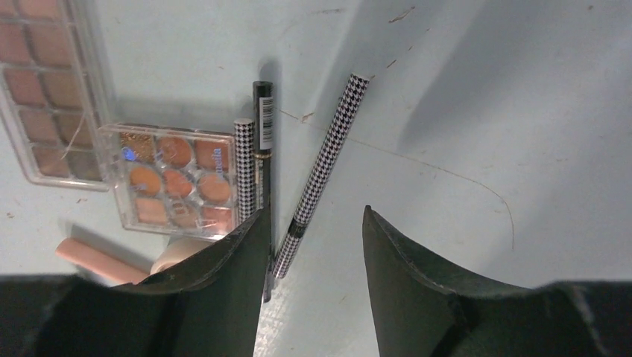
Which half of the photo would a careless crop have to discard to lose the eyeshadow palette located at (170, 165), right or left? left
To move the eyeshadow palette toward the middle of the image, do I slide it left or right? right
